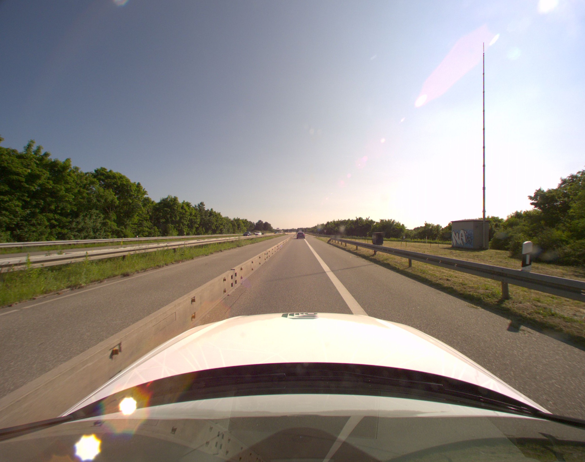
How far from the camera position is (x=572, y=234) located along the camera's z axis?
1290cm

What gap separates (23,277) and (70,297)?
165 centimetres

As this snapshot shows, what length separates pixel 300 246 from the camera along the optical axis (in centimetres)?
2181

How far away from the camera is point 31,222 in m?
20.3

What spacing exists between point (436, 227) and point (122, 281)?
52644 mm

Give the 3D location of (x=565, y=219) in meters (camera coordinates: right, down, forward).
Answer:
(17.26, -0.67, 14.04)

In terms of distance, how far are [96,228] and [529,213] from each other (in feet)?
150

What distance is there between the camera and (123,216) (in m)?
34.3

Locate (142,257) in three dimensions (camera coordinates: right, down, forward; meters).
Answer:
(-7.14, 1.29, 10.12)

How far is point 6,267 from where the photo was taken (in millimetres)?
4947

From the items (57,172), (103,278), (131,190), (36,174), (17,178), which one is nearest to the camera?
(103,278)

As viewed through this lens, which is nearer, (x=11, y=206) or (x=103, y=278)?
(x=103, y=278)

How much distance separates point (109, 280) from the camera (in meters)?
7.21

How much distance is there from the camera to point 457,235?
23.8 m

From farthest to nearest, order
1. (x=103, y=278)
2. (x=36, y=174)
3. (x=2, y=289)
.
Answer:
(x=36, y=174)
(x=103, y=278)
(x=2, y=289)

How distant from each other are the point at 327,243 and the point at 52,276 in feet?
73.3

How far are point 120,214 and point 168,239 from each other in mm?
7175

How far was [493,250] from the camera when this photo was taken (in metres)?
20.8

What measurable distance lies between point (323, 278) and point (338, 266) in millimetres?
2485

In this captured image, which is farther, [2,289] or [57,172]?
[57,172]

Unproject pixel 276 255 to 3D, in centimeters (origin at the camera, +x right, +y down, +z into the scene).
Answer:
(-129, 164, 1413)

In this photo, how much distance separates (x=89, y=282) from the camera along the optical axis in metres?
6.63

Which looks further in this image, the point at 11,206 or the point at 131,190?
the point at 131,190
